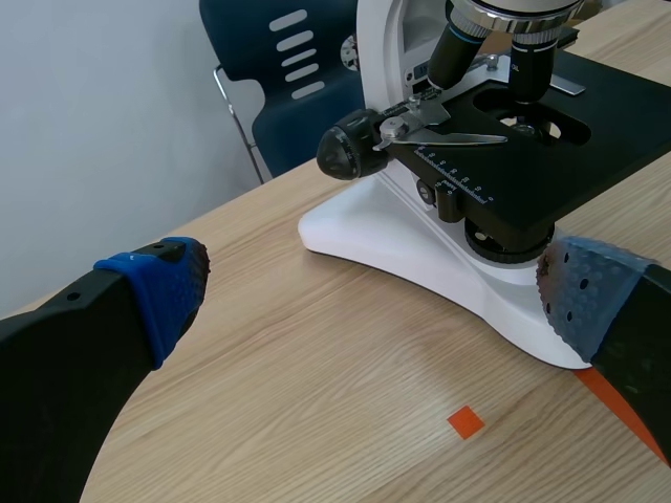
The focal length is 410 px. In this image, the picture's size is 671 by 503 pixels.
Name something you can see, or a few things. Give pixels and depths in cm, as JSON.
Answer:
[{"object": "matching black knob", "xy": [346, 150], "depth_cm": 33.3}]

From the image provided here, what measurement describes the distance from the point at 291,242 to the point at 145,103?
785 mm

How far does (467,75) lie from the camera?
278 millimetres

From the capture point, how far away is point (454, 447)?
303 millimetres

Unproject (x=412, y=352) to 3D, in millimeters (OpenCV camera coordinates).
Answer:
(64, 81, 358)

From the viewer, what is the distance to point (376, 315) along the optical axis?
390 mm

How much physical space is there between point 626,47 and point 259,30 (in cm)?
87.0

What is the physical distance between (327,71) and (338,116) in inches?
6.38

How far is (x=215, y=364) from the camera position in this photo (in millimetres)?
397

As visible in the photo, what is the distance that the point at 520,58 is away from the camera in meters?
0.22

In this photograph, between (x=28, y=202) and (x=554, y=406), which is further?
(x=28, y=202)

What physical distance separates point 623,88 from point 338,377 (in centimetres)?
29.0

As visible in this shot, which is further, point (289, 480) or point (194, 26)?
point (194, 26)

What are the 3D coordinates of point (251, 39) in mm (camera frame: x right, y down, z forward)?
(-234, -588, 1093)

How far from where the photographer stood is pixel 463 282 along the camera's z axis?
1.081 feet

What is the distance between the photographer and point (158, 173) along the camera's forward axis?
1.09 m

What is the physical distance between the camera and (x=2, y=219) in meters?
0.81

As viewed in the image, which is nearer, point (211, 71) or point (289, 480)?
point (289, 480)
